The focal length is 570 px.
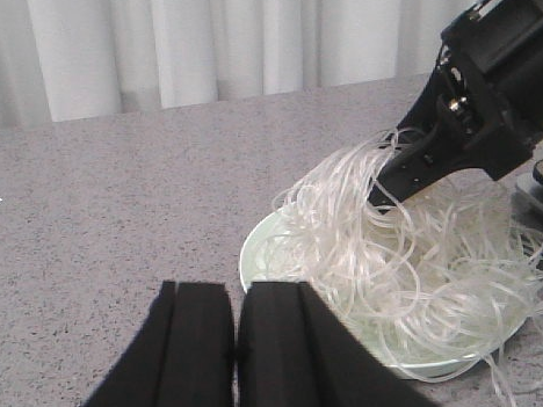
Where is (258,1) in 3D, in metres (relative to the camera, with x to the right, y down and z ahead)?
(-0.016, -0.239, 0.670)

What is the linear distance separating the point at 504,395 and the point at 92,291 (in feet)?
0.87

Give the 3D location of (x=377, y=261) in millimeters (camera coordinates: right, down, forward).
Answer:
(58, 32, 320)

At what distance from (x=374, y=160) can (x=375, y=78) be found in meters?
0.44

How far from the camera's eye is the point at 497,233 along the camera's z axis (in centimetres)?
34.1

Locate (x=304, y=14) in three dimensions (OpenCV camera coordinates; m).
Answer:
(0.040, -0.231, 0.695)

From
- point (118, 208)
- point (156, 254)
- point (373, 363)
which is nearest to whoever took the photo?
point (373, 363)

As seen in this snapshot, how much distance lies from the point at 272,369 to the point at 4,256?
15.90 inches

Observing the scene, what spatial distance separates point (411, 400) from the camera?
7.7 cm

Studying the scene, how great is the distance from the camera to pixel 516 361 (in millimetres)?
332

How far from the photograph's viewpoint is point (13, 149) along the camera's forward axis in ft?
1.99

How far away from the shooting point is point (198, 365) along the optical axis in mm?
87

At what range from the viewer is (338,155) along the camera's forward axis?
0.37 metres

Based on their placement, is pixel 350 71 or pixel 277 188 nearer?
pixel 277 188

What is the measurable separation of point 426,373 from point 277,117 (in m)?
0.39

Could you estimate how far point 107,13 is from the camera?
0.64 meters

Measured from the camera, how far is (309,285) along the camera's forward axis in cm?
11.5

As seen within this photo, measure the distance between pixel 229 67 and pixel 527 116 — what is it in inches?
19.62

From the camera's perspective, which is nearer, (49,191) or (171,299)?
(171,299)

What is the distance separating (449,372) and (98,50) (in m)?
0.52

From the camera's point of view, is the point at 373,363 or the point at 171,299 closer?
the point at 373,363

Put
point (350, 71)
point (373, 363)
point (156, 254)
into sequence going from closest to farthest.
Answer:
point (373, 363) < point (156, 254) < point (350, 71)

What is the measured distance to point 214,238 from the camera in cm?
44.6
